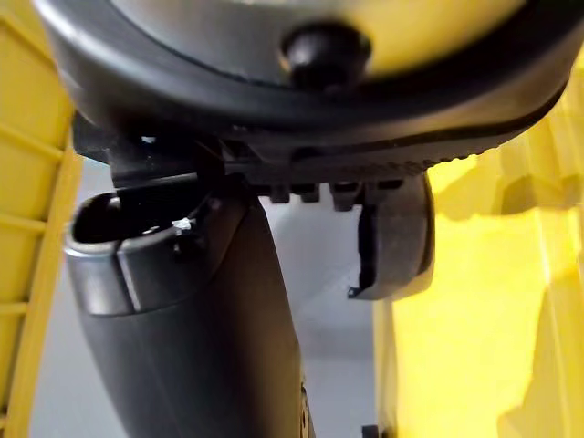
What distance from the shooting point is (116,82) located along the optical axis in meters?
0.05

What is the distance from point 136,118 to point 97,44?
14 millimetres

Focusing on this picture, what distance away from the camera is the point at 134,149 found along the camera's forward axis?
67mm

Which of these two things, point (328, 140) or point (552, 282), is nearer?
point (328, 140)

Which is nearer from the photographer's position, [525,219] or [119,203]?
[119,203]

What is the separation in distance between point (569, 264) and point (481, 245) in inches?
1.81

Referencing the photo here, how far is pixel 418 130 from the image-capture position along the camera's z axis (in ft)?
0.20

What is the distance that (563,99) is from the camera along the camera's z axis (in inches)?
3.38

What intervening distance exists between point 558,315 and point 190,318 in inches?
4.37

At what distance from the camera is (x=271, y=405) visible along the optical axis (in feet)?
0.24

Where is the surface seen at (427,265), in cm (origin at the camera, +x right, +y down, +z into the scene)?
(8.6, 2.7, 18.2)

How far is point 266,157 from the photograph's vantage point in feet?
0.23

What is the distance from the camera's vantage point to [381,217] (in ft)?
0.59

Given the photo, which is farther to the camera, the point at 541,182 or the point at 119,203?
the point at 541,182

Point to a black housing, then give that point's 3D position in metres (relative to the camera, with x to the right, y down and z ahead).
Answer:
(394,239), at (0.064, 0.010, 0.180)

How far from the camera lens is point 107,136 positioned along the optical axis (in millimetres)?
68

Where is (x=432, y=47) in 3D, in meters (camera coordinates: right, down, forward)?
(0.025, -0.033, 0.052)

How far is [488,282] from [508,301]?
0.047 feet
